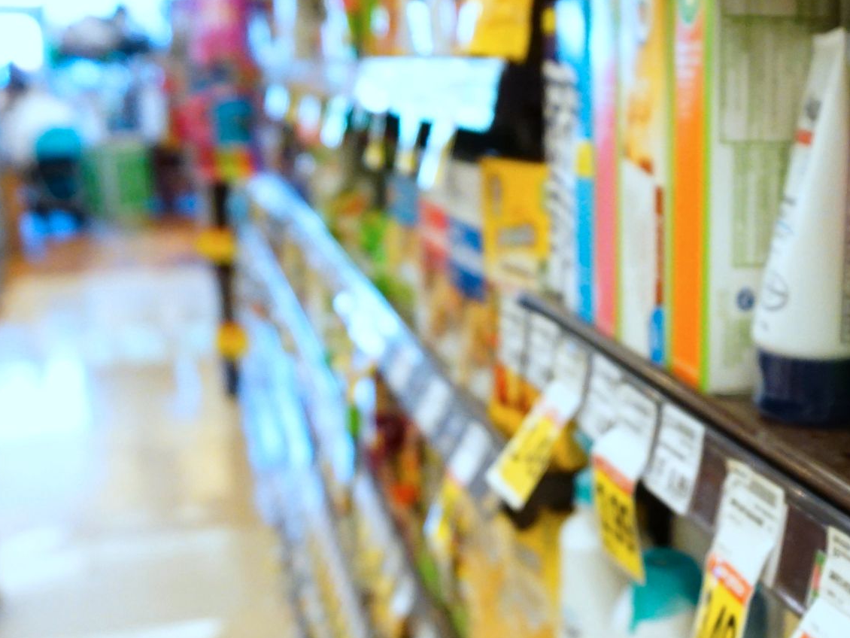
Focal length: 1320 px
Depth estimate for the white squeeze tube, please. About 46.9 cm.
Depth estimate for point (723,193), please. About 51.4 cm.
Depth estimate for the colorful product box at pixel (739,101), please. About 50.9 cm.
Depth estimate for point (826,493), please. About 43.1 cm.
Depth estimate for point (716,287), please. About 51.9 cm.
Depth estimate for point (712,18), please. About 50.1 cm.
